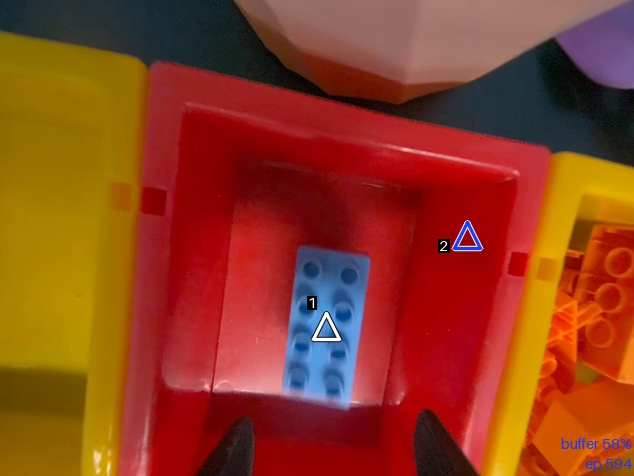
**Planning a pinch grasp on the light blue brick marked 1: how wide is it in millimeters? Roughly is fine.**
31 millimeters

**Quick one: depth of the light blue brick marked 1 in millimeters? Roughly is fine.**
133 millimeters

